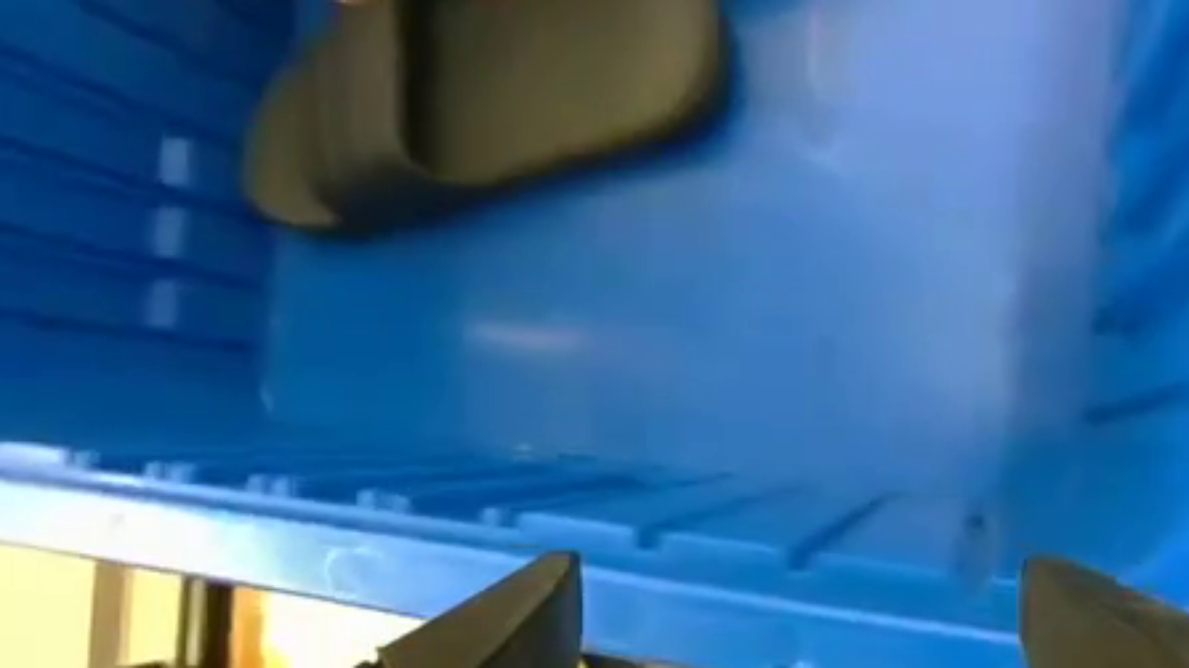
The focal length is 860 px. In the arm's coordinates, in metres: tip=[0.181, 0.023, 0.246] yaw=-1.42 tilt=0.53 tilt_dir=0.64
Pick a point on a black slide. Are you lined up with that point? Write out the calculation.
Black slide: at (466, 89)
Spot straight below the gripper: (863, 571)
Error right in the picture ≈ -0.188 m
Error up in the picture ≈ 0.207 m
Picture right, in the arm's axes = (cos(yaw), sin(yaw)) = (cos(-1.42), sin(-1.42)) = (0.150, -0.989)
Picture up, in the arm's axes = (-sin(yaw), cos(yaw)) = (0.989, 0.150)
Move = error right × picture right + error up × picture up = -0.188 × (0.150, -0.989) + 0.207 × (0.989, 0.150) = (0.177, 0.217) m
New position = tip + move = (0.181, 0.023) + (0.177, 0.217) = (0.358, 0.240) m
Length of the move = √(0.177² + 0.217²) = 0.280 m
Lined up (within 0.02 m)? 0.280 ≥ 0.02, so no
